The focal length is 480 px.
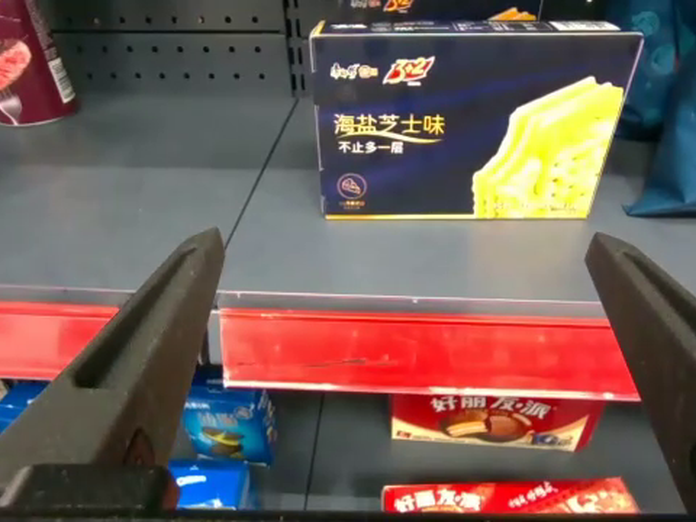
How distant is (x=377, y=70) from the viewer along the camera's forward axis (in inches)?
9.09

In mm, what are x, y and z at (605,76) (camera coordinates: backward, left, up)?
(-227, -128, 92)

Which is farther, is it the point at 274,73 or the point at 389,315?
the point at 274,73

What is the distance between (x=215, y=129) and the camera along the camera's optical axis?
0.399 m

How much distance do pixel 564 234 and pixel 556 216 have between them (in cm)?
1.7

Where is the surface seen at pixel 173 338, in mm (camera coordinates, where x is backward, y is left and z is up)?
(-91, 33, -15)

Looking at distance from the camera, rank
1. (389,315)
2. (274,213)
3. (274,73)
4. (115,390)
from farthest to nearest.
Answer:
(274,73) > (274,213) > (389,315) > (115,390)

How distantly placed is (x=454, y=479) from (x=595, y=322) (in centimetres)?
41.9

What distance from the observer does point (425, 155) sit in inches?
10.22

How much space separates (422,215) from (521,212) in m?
0.060

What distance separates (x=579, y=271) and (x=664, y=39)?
19.4cm

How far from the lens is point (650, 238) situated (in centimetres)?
26.0

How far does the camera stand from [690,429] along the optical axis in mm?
79

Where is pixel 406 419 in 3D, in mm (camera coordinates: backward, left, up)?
(-590, -74, -199)

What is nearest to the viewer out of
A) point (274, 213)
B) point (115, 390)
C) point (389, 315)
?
point (115, 390)

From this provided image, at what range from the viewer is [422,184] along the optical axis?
27.2cm

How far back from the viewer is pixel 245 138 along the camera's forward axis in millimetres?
383

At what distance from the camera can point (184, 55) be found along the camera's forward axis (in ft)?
1.454

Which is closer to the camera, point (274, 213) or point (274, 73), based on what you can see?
point (274, 213)

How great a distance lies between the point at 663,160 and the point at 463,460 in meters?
0.438

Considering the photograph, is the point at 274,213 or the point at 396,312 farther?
the point at 274,213

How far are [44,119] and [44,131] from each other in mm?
18

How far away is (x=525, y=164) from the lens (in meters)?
0.261
